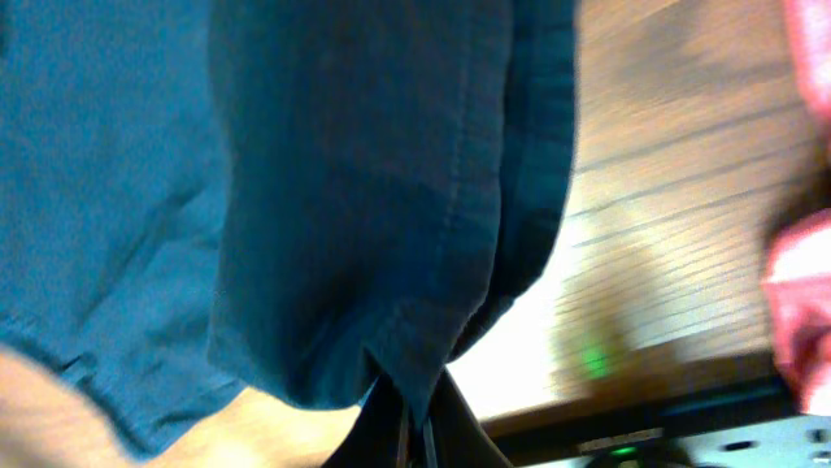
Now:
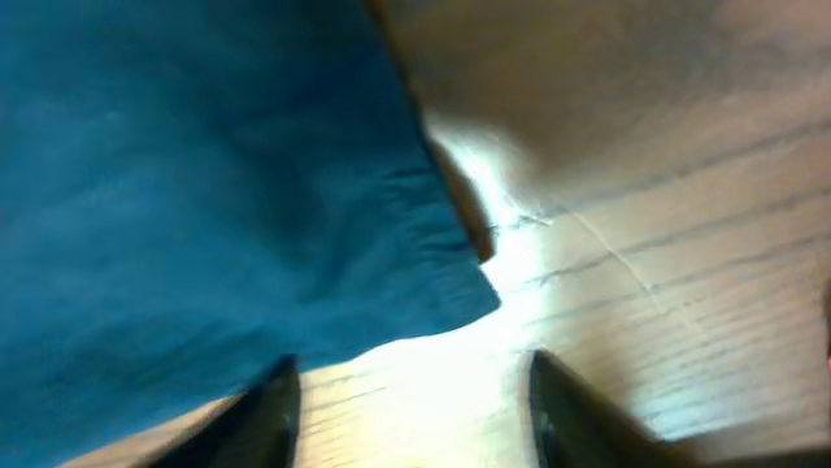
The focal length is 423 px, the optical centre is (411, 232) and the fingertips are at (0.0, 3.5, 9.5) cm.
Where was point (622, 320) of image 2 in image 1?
[623, 248]
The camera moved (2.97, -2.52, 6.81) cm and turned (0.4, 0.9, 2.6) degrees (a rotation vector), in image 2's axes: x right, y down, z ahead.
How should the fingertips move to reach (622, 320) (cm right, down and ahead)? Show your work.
Match in image 1: (623, 248)
Lens distortion: small
Without the rotation = (623, 248) rotated by (-0.4, -0.9, -2.6) degrees = (615, 241)
Disparity in y = 241 − 320 = -79 px
Pixels from centre = 241 − 232 = 9 px
Depth = (focal length × move down − pixels from centre × move ahead) / disparity = (423 × (-2.52) − 9 × 6.81) / (-79) = (-1065.96 − 61.29) / (-79) = -1127.25 / (-79) = 14.3 cm
Right of the camera = (x − centre x) × depth / focal length = (622 − 411) × 14.3 / 423 = 7.1 cm
Down from the camera = (y − centre y) × depth / focal length = (320 − 232) × 14.3 / 423 = 3.0 cm
Offset = (right, down, depth) − fingertips = (7.1, 3.0, 14.3) − (0.0, 3.5, 9.5) = (7.1, -0.5, 4.8) cm
Between the fingers? no
